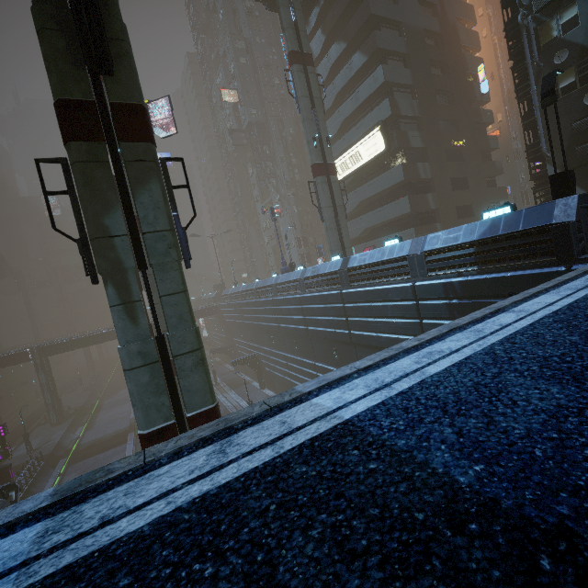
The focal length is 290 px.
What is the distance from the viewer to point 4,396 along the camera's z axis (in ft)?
190

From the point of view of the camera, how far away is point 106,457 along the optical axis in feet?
105

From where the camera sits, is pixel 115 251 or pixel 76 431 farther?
pixel 76 431

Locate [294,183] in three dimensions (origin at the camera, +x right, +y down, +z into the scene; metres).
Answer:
(0.08, -20.09, 53.34)

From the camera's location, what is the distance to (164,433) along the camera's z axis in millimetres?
8188

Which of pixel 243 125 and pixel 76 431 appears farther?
pixel 243 125

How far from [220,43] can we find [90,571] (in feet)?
256

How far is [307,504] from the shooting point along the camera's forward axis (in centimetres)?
175

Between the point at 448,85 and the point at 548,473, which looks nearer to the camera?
the point at 548,473

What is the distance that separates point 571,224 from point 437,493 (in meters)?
11.6

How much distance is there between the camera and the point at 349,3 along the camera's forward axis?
28.4m

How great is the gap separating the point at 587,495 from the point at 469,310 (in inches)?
490

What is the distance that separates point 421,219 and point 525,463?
30281 mm

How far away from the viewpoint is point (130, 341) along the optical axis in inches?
315

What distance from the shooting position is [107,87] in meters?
8.04

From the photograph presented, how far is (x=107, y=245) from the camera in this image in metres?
7.84

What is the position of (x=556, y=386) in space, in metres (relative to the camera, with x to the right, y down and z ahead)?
(2.15, 0.76, 2.41)

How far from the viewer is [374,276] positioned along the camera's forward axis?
685 inches

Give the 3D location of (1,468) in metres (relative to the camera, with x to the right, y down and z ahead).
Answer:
(-26.98, 16.05, 27.11)

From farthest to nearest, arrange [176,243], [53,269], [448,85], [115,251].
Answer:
[53,269]
[448,85]
[176,243]
[115,251]

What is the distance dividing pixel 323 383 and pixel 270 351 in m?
31.6

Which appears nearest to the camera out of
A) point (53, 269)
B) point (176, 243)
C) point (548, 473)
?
point (548, 473)

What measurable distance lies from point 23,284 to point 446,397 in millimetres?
97869
